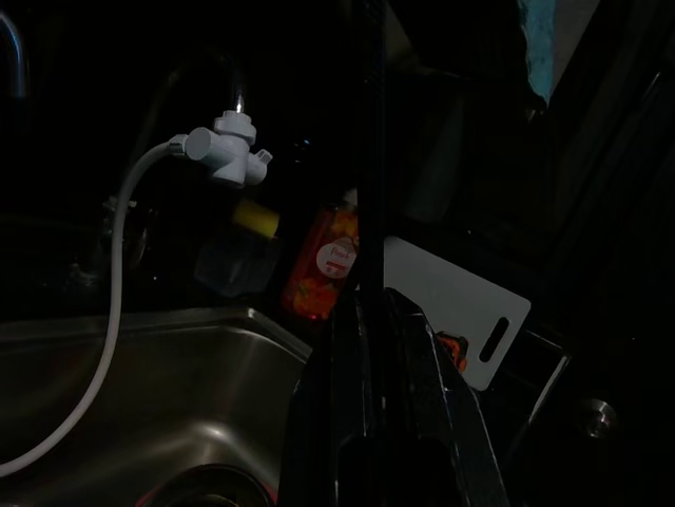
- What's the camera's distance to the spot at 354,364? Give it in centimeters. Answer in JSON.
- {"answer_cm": 7.3}
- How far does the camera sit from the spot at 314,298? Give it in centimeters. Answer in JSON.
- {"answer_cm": 72.9}
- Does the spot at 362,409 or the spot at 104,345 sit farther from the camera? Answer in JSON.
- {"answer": "spot at 104,345"}
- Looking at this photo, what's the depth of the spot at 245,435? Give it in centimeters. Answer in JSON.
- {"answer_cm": 65.8}
